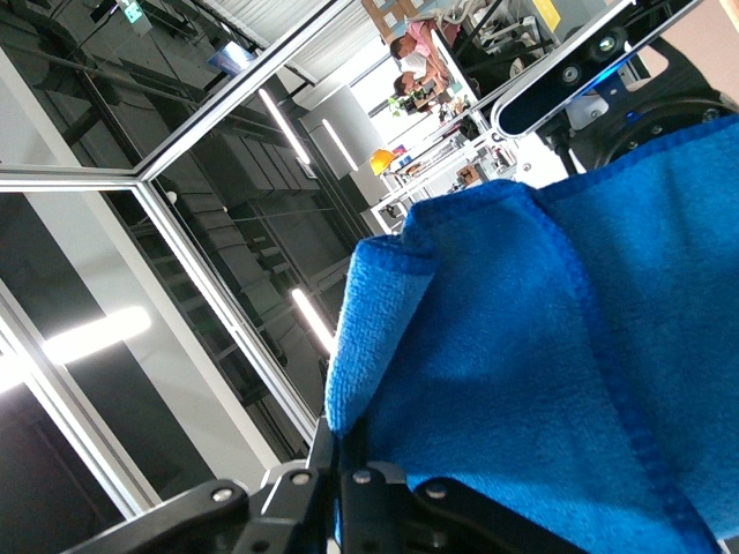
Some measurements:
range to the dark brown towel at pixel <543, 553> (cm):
not visible
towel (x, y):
<553, 347>
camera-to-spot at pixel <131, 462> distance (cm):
73.6
